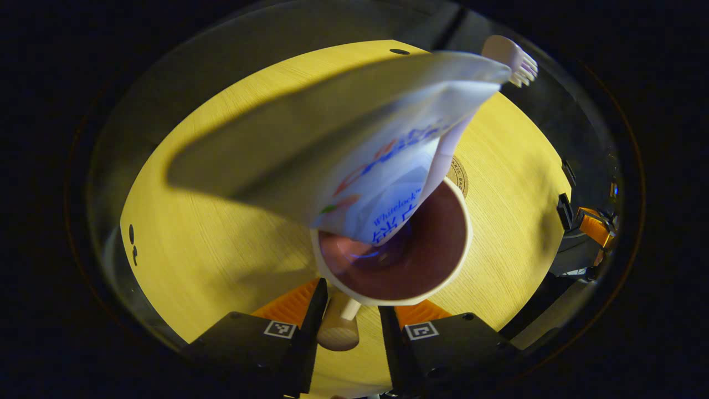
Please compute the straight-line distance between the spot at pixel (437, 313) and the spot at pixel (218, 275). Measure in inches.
9.5 in
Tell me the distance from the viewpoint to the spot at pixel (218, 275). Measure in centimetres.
16.1 cm
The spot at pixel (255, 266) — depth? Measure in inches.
6.5 in
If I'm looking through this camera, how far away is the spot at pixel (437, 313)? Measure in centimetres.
7.5 cm
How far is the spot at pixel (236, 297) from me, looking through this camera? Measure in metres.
0.154 m
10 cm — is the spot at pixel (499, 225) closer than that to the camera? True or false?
False
